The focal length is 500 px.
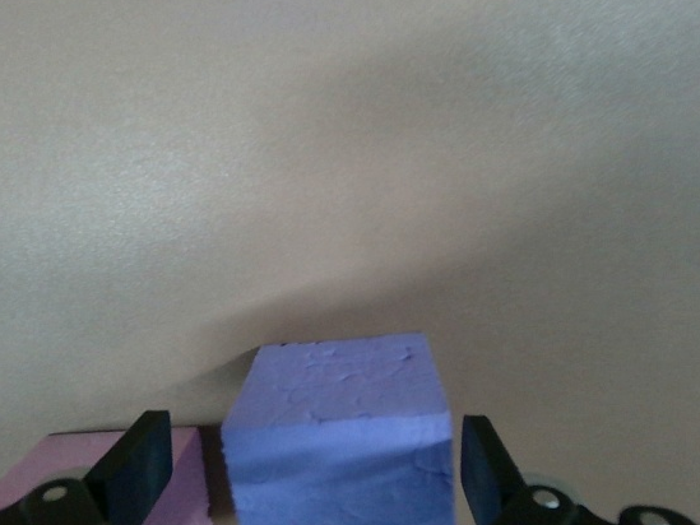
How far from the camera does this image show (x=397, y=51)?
0.17 m

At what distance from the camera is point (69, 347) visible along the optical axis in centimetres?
19.1

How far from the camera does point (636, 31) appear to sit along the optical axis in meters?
0.17

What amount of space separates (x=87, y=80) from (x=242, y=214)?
0.230ft

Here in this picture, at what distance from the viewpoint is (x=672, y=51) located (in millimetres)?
166

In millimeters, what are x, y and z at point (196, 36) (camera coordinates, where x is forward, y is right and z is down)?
(165, -52, -77)

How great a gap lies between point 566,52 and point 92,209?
0.18m

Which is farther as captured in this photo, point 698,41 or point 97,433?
point 97,433

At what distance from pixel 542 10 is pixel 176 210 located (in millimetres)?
144

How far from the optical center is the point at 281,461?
5.29 inches

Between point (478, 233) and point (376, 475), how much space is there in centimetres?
9.1

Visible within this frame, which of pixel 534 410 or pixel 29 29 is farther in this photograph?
pixel 534 410

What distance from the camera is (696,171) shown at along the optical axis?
0.575ft

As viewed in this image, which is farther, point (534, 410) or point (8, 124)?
point (534, 410)

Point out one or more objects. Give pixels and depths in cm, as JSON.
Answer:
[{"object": "purple block", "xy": [342, 432], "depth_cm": 13.3}]

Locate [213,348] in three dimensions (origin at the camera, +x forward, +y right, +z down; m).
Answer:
(0.191, -0.053, 0.033)

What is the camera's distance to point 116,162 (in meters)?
0.17

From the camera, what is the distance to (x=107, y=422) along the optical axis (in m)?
0.20
